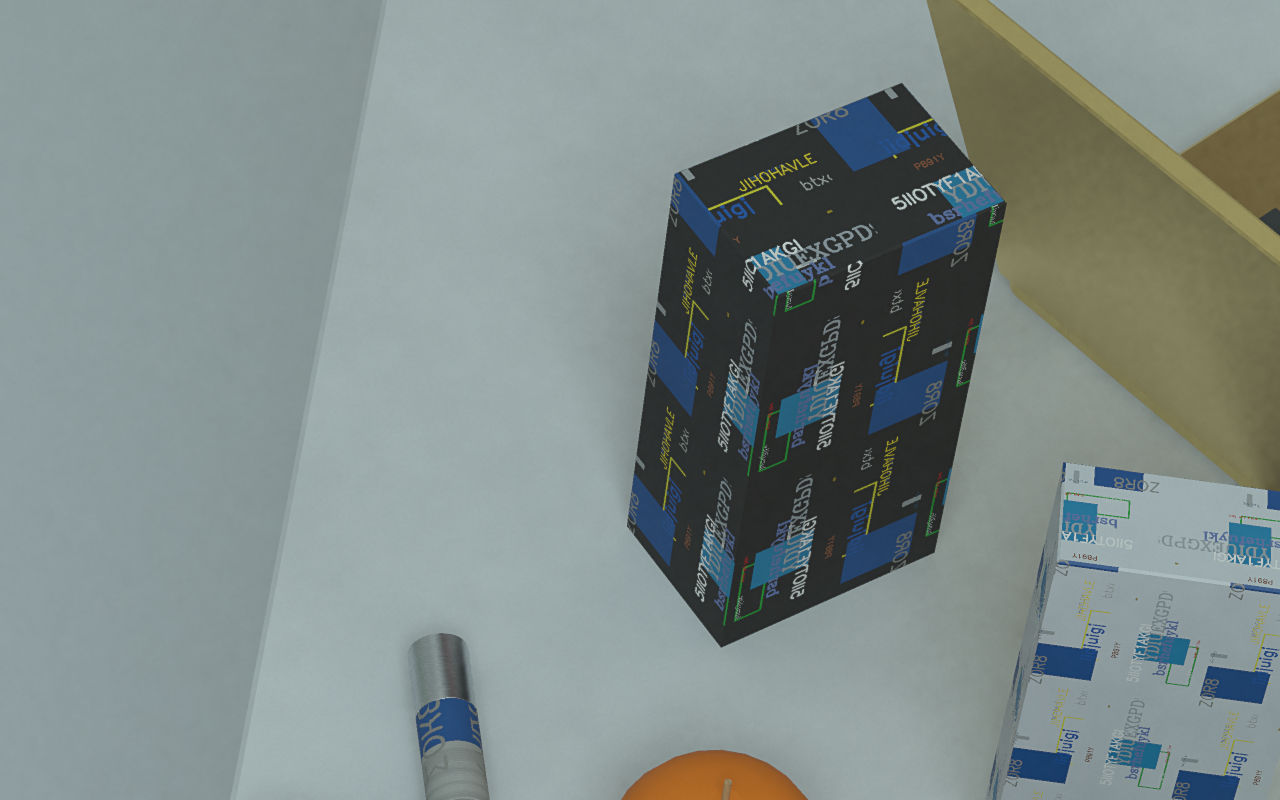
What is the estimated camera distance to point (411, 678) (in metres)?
1.756

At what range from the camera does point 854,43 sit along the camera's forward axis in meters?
1.991

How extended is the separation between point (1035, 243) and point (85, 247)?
966 millimetres

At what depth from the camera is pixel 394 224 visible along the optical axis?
1.908 metres

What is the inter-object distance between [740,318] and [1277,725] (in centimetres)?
21.7

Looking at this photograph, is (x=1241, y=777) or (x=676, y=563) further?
(x=676, y=563)

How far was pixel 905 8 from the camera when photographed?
200.6 centimetres

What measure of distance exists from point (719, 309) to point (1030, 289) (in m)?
0.231

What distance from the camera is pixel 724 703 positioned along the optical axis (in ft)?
5.828

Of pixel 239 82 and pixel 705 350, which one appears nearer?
pixel 705 350

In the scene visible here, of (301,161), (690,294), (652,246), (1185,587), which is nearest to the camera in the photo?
(1185,587)

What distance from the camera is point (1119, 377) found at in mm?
1884

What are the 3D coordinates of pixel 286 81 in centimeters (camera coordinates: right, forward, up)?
(-19.1, 280.0, 17.2)

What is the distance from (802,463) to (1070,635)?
149 millimetres

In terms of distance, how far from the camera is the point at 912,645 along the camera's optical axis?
180.0cm

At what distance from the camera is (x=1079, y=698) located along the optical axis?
1643 mm

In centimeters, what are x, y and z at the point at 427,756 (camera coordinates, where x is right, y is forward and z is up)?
(-7.1, 173.0, -11.9)
